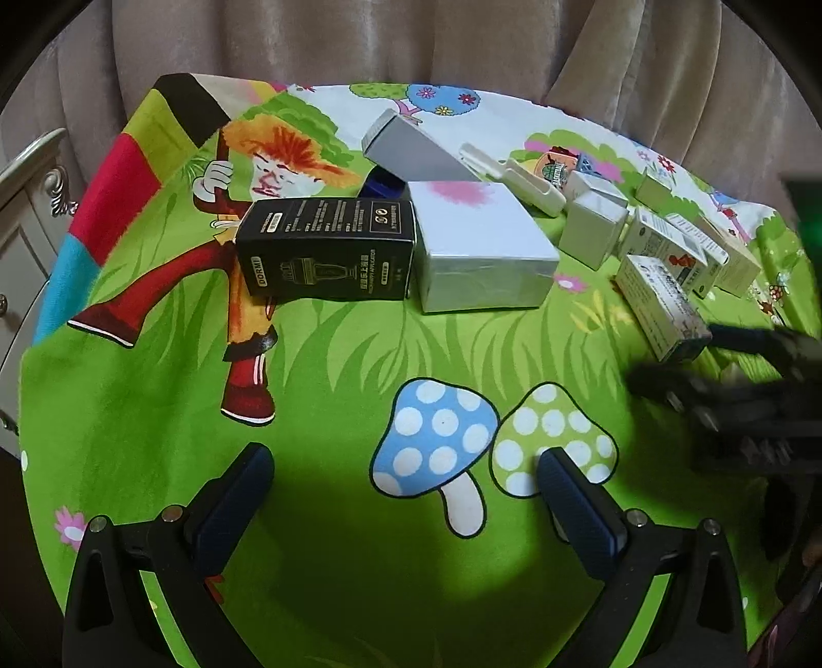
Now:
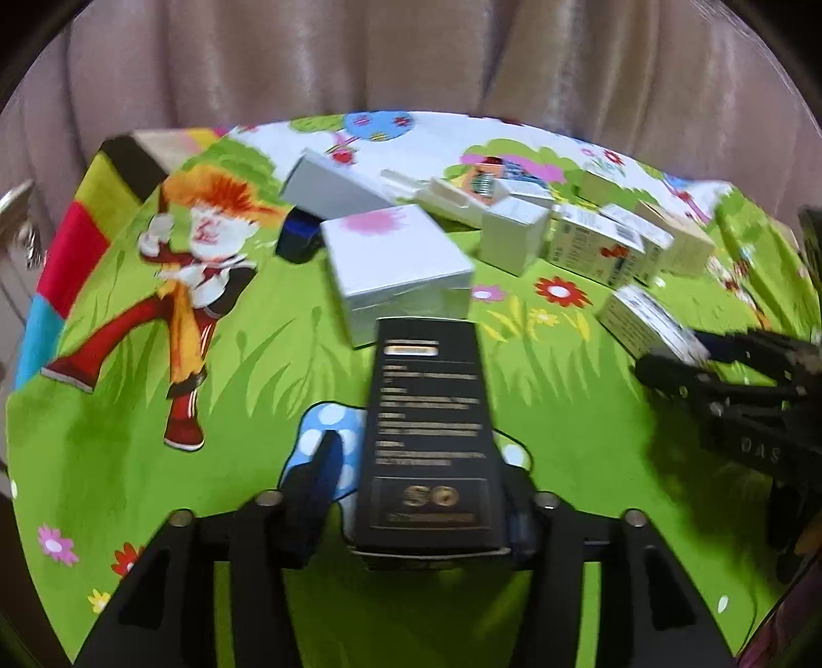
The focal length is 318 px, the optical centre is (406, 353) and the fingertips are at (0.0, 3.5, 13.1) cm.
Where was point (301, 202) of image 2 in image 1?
[383, 162]
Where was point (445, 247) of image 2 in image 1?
[533, 231]
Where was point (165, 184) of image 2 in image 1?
[225, 130]
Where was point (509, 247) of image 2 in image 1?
[592, 241]
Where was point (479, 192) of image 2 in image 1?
[552, 181]
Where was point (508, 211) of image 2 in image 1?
[594, 206]
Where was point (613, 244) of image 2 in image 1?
[682, 254]
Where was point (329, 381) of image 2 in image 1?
[425, 356]
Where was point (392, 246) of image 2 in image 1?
[482, 220]
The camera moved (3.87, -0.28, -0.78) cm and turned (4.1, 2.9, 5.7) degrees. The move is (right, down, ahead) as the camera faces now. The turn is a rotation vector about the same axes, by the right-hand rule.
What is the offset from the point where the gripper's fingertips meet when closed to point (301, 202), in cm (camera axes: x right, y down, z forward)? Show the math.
Same point in image 1: (383, 162)
Lens distortion: too large to triangulate
Depth ≈ 19.3 cm
Right of the camera ≈ -7.2 cm
Down from the camera ≈ -10.5 cm
Offset = (right, down, depth) - fingertips = (-7.2, -10.5, 19.3) - (0.0, 3.5, 13.1) = (-7.2, -14.0, 6.2) cm
If I closed now, would that point be between the fingertips? no
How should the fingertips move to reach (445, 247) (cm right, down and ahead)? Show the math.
Same point in image 1: (533, 231)
Lens distortion: too large to triangulate
Depth ≈ 16.2 cm
Right of the camera ≈ 2.1 cm
Down from the camera ≈ -5.6 cm
Offset = (right, down, depth) - fingertips = (2.1, -5.6, 16.2) - (0.0, 3.5, 13.1) = (2.1, -9.1, 3.1) cm
If I closed now, would that point be between the fingertips? no
